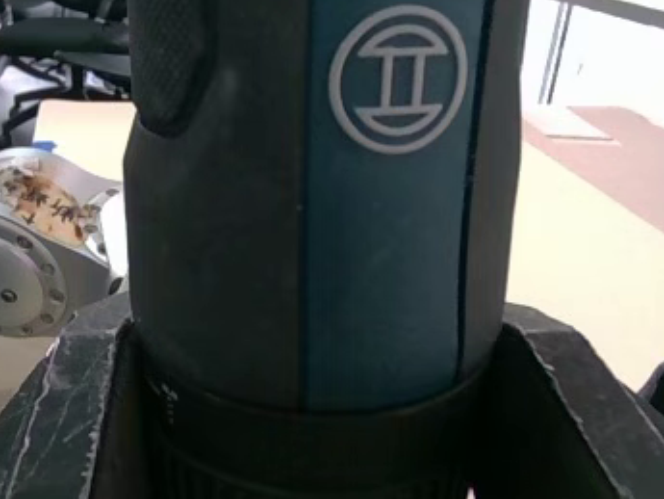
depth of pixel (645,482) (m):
0.062
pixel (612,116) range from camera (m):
0.738
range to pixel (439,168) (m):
0.064
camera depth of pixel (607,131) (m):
0.687
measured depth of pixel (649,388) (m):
0.124
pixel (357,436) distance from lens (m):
0.070
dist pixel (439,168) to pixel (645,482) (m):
0.029
